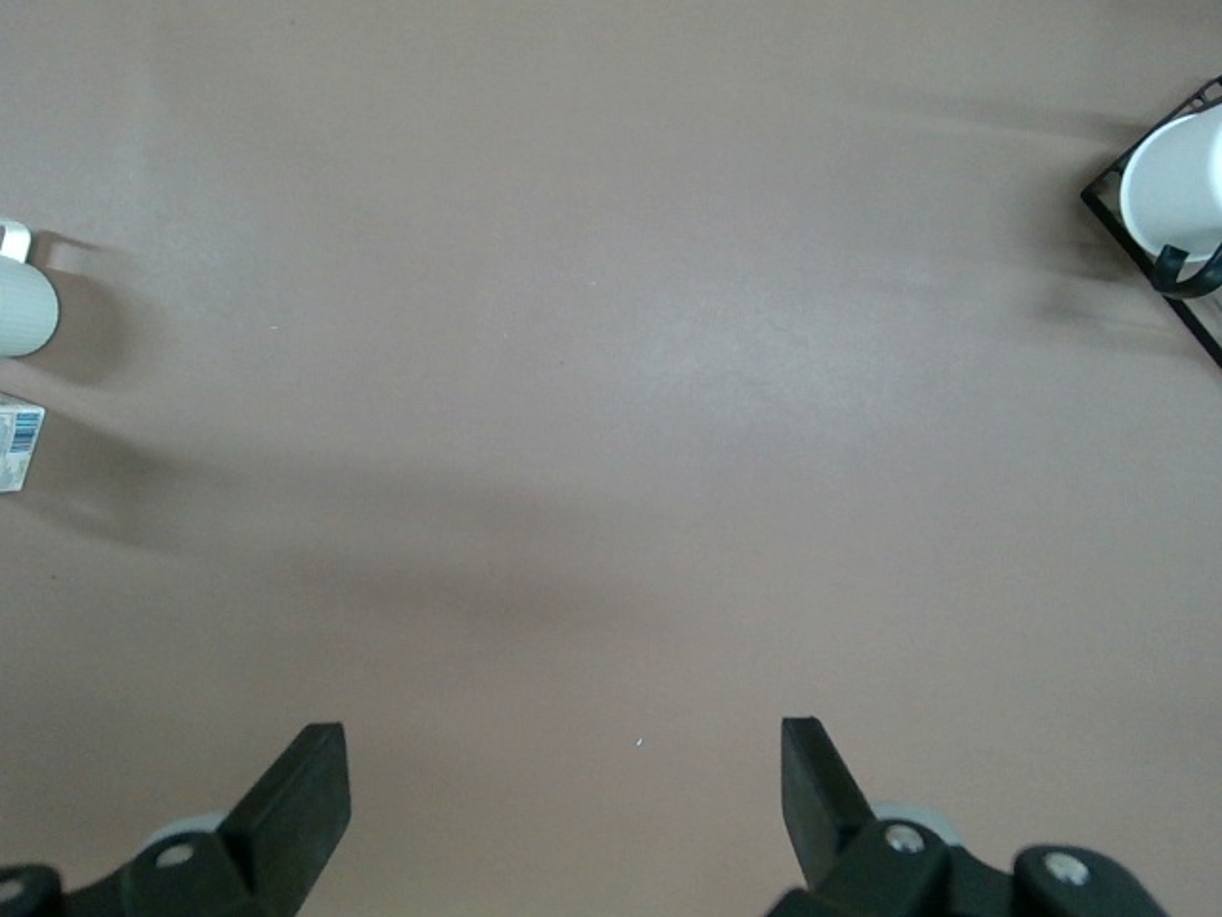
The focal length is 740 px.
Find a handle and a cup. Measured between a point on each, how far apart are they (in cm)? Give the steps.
Handle: pixel (14, 247), depth ≈ 56.4 cm
Cup: pixel (27, 295), depth ≈ 55.0 cm
Offset across the image ≈ 4.6 cm
Depth offset = 56.4 - 55.0 = 1.4 cm
Distance = sqrt(offset across the image^2 + depth offset^2) = sqrt(4.6^2 + 1.4^2) = 4.8 cm
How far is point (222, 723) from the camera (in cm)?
60.2
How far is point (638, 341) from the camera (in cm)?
57.1
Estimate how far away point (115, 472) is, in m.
0.589
